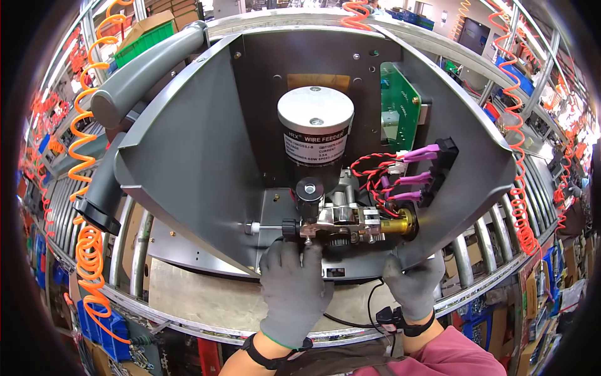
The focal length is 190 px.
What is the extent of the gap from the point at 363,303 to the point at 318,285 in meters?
0.23

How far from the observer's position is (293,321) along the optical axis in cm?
19.3

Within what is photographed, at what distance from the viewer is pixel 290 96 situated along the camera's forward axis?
14.8cm

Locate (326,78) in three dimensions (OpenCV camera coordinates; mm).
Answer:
(14, -102, 160)

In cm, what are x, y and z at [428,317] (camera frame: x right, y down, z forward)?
(19.3, 21.4, 21.8)

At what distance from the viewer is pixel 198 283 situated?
0.37 metres

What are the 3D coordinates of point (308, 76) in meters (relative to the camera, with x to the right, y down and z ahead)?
(-0.003, -0.103, 0.158)

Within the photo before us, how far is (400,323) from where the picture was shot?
252 mm

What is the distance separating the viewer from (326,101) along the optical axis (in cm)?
14.5

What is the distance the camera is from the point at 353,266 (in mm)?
256

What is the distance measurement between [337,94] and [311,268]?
0.599 ft

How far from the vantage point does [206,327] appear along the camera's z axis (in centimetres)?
31.5

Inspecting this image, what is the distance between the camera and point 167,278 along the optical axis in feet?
1.19

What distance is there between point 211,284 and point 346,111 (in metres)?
0.46

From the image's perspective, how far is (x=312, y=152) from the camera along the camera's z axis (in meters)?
0.15
